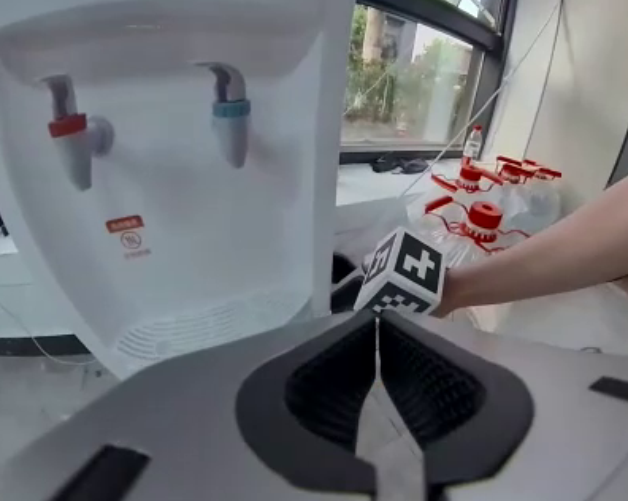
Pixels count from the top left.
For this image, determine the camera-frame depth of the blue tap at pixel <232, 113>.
The blue tap at pixel <232, 113> sits about 14.0cm away.

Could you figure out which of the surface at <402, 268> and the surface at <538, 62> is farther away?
The surface at <538, 62> is farther.

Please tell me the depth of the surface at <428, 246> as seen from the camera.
I'd estimate 23.3cm.

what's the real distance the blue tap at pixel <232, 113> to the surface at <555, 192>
Looks like 117.1cm.

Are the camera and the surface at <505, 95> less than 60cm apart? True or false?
false

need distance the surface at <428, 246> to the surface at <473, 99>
129.2cm

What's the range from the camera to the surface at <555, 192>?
Approximately 65.7cm.

